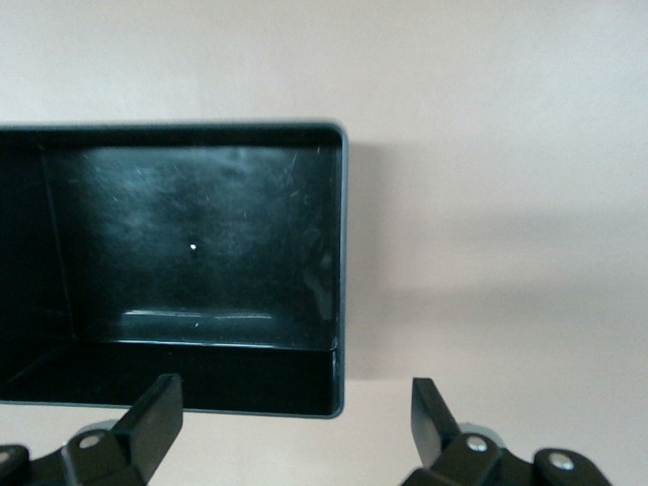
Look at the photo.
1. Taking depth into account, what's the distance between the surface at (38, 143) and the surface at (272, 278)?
254 millimeters
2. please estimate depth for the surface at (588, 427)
409 millimeters
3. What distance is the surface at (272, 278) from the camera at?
401 millimeters
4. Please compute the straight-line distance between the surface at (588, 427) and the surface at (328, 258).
328 millimeters
